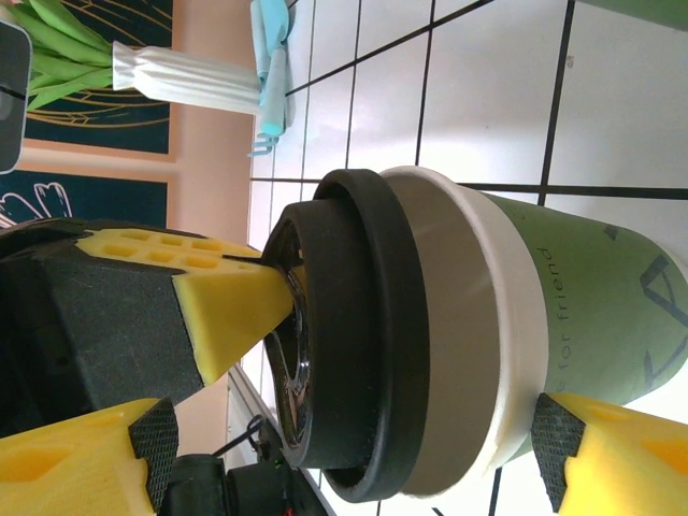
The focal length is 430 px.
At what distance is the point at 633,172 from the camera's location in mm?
162

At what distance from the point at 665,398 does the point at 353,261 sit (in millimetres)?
139

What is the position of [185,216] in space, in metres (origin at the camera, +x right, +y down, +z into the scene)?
(-0.252, -0.073, 0.674)

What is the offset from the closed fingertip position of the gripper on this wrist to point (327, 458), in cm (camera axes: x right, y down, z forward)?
(-0.6, 0.9, 0.1)

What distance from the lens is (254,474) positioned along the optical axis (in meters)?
0.460

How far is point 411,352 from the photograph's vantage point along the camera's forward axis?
8.0 centimetres

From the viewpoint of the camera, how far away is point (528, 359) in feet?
0.287

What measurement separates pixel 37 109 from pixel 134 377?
618 millimetres

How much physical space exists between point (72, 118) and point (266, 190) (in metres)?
0.294

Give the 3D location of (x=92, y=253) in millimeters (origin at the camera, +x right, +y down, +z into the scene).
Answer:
(-71, -3, 119)

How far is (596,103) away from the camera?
0.175 m

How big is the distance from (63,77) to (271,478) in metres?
0.490

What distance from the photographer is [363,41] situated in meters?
0.343

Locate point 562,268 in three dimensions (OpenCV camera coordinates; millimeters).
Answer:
(55, 1, 107)

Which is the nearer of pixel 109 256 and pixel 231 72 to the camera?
pixel 109 256

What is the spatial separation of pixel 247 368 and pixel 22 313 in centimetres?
56.1

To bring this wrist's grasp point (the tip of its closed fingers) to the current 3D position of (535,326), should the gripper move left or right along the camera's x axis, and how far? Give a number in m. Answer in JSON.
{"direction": "right", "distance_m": 0.039}

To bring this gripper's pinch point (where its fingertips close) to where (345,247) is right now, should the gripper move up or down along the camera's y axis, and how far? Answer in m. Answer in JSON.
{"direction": "up", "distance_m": 0.038}

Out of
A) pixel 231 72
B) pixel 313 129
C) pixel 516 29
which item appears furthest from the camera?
pixel 231 72

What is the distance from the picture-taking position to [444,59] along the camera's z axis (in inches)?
10.14

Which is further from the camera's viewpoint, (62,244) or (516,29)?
(516,29)

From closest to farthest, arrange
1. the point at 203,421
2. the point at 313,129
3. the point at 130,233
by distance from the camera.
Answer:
the point at 130,233 < the point at 313,129 < the point at 203,421

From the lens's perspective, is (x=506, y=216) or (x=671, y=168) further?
(x=671, y=168)

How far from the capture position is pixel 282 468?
0.471 metres

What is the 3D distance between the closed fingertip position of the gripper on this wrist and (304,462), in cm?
1.7

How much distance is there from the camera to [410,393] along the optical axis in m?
0.080

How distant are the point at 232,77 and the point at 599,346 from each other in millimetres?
537
